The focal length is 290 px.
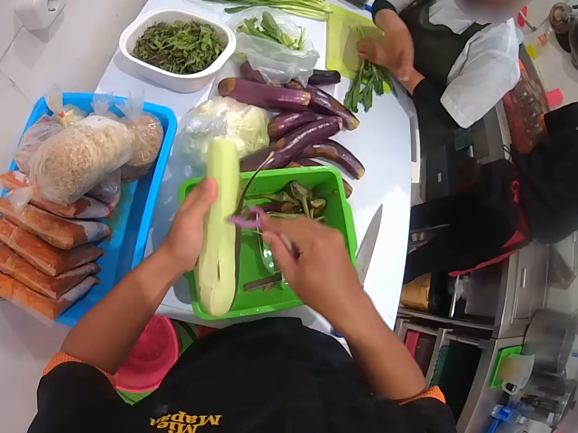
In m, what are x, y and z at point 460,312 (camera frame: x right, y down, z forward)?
(0.931, 0.500, 1.254)

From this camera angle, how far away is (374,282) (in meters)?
0.622

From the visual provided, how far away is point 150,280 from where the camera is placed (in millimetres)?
324

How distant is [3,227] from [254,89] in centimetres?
54.6

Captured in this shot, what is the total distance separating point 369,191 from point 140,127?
520 millimetres

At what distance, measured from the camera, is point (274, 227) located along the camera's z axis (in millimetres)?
340

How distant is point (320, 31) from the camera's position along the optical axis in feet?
2.402

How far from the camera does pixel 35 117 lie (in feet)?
1.151

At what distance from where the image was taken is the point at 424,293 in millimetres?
1392

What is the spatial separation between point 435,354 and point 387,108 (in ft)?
3.822

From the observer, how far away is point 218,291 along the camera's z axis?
1.131 ft

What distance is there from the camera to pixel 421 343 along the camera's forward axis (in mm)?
1360

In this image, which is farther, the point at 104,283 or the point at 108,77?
the point at 108,77

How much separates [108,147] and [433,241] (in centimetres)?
141.6

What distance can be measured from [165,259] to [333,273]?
0.201m

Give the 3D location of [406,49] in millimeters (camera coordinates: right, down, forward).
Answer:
(282, -366, 524)

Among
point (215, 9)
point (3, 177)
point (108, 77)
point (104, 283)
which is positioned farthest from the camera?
point (215, 9)

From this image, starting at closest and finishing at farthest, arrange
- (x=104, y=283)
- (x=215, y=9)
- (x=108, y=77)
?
(x=104, y=283) < (x=108, y=77) < (x=215, y=9)

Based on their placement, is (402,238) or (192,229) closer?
(192,229)

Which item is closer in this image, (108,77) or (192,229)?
(192,229)

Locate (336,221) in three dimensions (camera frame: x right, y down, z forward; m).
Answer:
(0.090, 0.009, 0.532)

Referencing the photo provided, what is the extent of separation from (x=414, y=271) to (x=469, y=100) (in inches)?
43.38

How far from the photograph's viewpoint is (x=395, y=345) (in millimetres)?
315
